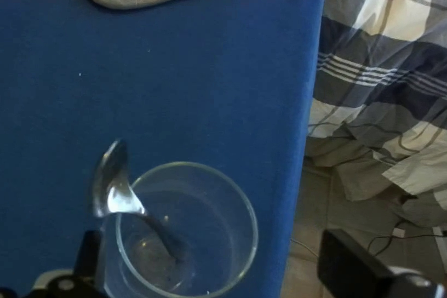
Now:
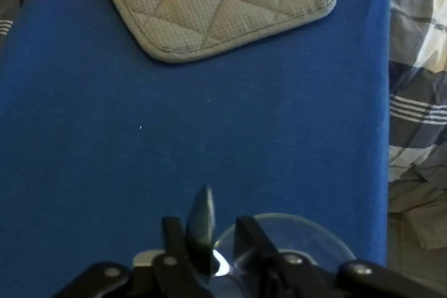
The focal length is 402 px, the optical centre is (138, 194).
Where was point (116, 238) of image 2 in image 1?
[52, 182]
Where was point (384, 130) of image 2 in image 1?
[308, 90]
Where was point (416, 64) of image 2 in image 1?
[354, 25]
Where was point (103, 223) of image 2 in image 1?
[40, 168]
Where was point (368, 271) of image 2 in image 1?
on the gripper
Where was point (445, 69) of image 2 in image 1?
[380, 33]
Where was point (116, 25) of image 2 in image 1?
out of view
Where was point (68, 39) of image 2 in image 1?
out of view
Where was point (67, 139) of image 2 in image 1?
[4, 82]
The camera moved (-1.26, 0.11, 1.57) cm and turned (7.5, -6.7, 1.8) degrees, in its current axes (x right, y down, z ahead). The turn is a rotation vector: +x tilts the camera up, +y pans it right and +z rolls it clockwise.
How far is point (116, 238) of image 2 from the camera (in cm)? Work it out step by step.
Match in image 1: (52, 182)
Lens distortion: small
Without the rotation = (52, 182) rotated by (-7.5, 6.7, -1.8) degrees = (100, 237)
Shift in x = 100 - 116 = -16 px
Pixels from centre = 100 - 138 = -38 px
Depth = (focal length · move right - pixels from centre · move ahead) / shift = (402 · (-1.26) - (-38) · 1.57) / (-16) = (-506.52 - (-59.66)) / (-16) = -446.86 / (-16) = 27.9 cm
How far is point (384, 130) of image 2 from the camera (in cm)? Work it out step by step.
Match in image 1: (308, 90)
Lens distortion: small
Without the rotation = (308, 90) rotated by (-7.5, 6.7, -1.8) degrees = (358, 134)
Shift in x = 358 - 384 = -26 px
Pixels from centre = 358 - 138 = 220 px
Depth = (focal length · move right - pixels from centre · move ahead) / shift = (402 · (-1.26) - 220 · 1.57) / (-26) = (-506.52 - 345.4) / (-26) = -851.92 / (-26) = 32.8 cm
